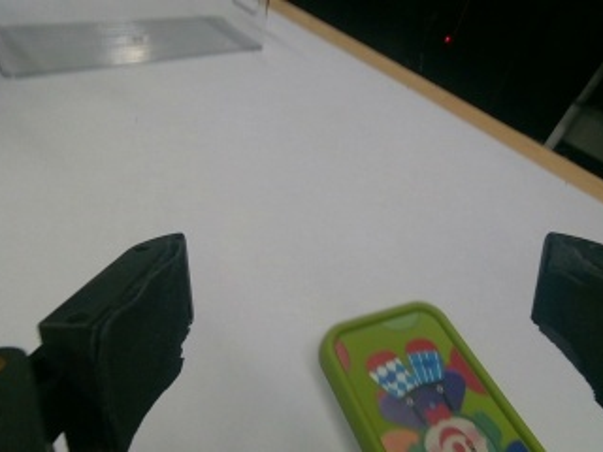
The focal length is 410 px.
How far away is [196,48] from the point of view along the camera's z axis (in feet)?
1.372

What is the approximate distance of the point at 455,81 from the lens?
177.5cm

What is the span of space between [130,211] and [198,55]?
22.6 cm

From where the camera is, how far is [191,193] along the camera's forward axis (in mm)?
268

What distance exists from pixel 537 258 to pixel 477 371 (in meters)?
0.128

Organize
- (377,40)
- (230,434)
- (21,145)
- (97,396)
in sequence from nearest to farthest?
(97,396) → (230,434) → (21,145) → (377,40)

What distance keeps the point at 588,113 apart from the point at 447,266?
152.7 centimetres

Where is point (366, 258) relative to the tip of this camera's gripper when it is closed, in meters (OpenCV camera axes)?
(0.026, 0.014, 0.143)

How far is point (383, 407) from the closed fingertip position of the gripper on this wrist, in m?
0.102

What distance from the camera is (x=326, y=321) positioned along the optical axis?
0.218 metres

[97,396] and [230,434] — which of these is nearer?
[97,396]

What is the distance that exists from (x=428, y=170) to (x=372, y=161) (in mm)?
50

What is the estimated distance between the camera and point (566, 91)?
56.06 inches

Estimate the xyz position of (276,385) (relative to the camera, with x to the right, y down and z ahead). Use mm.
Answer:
(-11, 73, 189)

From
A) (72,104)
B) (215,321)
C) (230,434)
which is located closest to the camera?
(230,434)

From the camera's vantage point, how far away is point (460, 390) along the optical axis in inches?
7.50

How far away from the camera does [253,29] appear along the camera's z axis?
0.456m

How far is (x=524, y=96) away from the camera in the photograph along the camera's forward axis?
1.561 meters

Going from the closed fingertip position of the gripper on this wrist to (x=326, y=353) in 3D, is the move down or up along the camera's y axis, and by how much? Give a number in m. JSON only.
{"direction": "down", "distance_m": 0.054}

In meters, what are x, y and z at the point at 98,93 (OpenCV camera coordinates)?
(-0.159, -0.105, 0.330)

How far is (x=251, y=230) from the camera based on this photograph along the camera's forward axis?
0.255m

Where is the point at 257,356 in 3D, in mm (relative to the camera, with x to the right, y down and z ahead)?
(-21, 63, 197)

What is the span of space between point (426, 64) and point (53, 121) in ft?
6.179

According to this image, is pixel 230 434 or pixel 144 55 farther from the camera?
pixel 144 55

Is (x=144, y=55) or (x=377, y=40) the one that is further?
(x=377, y=40)

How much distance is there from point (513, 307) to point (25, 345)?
0.848 ft

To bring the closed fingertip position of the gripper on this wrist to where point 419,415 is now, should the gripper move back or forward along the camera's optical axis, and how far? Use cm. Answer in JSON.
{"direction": "forward", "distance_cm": 6.7}
